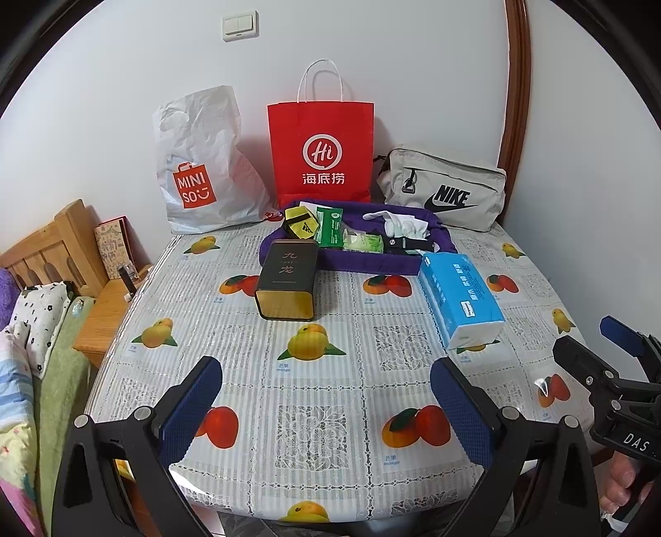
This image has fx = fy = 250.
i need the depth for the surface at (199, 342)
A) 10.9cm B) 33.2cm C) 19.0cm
B)
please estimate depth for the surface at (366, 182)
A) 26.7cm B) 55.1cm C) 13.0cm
B)
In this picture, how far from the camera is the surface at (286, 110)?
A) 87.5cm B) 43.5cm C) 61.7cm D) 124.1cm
B)
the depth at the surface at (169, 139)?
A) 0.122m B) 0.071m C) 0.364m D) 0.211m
C)
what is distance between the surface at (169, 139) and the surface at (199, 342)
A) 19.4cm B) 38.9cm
B)
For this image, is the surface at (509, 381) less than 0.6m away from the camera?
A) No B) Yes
B)
